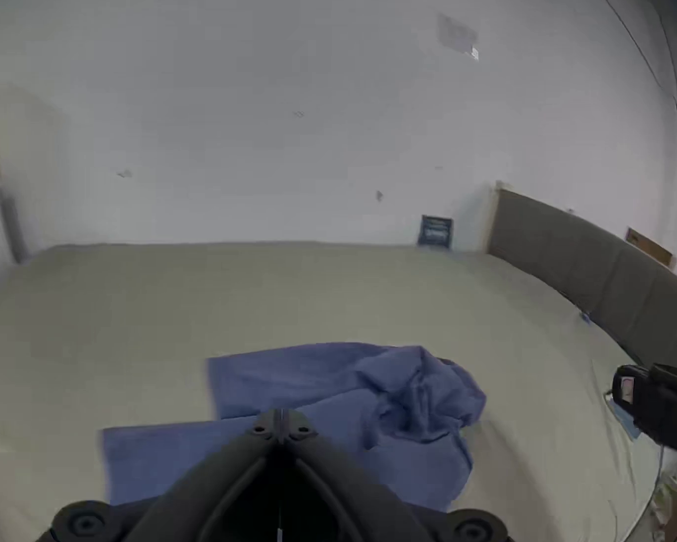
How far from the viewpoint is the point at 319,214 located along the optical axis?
1.087 metres

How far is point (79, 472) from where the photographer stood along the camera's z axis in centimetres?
17.3

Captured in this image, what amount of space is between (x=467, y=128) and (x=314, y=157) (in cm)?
73.2

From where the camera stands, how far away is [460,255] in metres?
1.199

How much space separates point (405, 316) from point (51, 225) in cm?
136.9

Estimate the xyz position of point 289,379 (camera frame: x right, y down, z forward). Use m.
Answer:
(-0.071, 0.168, 0.406)

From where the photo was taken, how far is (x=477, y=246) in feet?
4.459

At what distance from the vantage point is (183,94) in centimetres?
76.0

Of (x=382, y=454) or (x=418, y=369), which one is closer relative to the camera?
(x=382, y=454)

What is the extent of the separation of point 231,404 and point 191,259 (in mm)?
635

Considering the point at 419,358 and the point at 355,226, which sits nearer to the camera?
the point at 419,358

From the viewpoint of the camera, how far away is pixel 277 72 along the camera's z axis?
2.726 feet

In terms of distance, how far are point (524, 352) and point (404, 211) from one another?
780 mm

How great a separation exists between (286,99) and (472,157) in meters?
0.854

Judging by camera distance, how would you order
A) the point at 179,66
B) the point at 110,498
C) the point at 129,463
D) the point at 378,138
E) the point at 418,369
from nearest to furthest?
the point at 110,498 < the point at 129,463 < the point at 418,369 < the point at 179,66 < the point at 378,138

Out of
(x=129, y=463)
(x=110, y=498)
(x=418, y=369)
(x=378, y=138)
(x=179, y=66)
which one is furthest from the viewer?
(x=378, y=138)

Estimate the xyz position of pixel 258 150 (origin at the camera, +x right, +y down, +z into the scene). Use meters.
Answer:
(-0.269, -0.439, 0.926)

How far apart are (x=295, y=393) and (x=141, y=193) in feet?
3.073

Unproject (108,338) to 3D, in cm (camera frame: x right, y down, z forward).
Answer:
(-44.2, 12.6, 40.7)

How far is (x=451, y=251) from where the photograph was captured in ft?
4.122

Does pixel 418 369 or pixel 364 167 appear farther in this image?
pixel 364 167

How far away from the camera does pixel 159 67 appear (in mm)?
686

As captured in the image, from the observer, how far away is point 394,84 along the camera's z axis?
3.164ft
